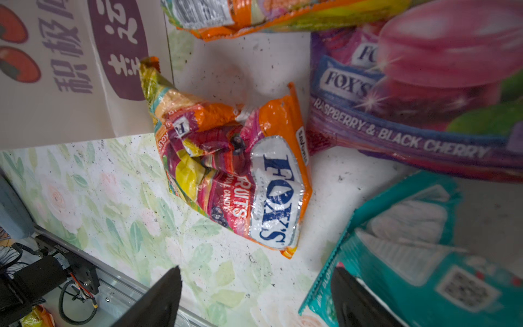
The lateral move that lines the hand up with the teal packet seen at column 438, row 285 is 73mm right.
